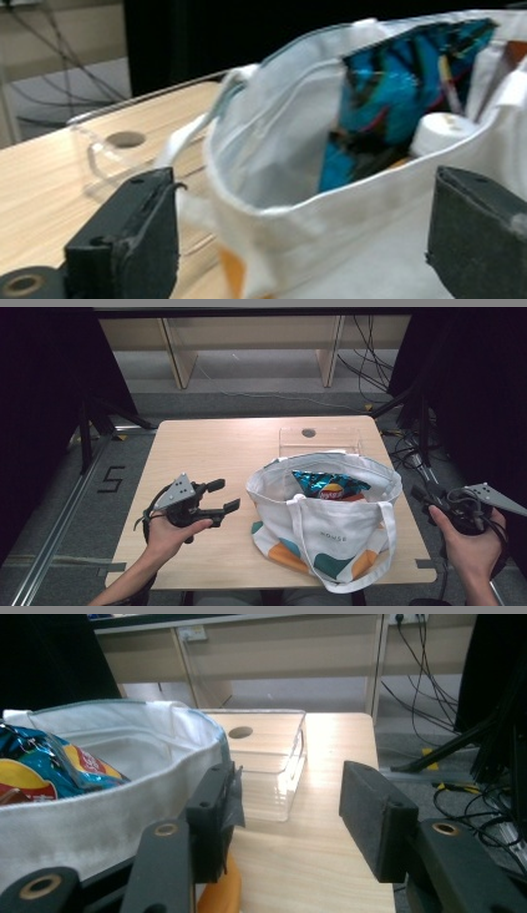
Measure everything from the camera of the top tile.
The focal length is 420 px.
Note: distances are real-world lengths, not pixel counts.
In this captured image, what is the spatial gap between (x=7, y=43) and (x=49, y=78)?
607mm

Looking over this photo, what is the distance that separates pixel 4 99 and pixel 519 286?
1802 millimetres

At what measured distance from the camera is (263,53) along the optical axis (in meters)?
1.447

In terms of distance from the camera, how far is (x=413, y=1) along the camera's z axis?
110.9 cm

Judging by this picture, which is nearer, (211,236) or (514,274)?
(514,274)

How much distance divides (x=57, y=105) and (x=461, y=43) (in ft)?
7.205

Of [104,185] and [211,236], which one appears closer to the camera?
[211,236]

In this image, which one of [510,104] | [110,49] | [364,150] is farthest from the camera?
[110,49]

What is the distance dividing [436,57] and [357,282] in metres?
0.161

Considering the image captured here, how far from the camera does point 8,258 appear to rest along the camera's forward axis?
342mm

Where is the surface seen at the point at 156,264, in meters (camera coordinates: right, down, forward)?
(-0.021, 0.023, 0.083)

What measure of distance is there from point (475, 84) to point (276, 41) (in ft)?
3.729

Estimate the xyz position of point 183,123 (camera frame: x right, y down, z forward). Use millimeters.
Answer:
(-112, -36, 599)

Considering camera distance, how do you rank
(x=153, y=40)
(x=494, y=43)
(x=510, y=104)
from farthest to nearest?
(x=153, y=40) → (x=494, y=43) → (x=510, y=104)

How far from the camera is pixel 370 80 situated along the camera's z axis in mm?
246

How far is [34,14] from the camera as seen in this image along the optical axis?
4.988 ft

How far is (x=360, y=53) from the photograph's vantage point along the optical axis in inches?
9.61

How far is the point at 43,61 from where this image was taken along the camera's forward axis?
1616 mm

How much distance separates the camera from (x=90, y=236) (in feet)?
0.232

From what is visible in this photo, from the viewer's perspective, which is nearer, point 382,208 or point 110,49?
point 382,208

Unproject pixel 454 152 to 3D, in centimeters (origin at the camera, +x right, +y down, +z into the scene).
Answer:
(7.8, 0.1, 17.1)

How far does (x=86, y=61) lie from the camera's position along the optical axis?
5.761 feet

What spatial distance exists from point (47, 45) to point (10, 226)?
143.4 cm
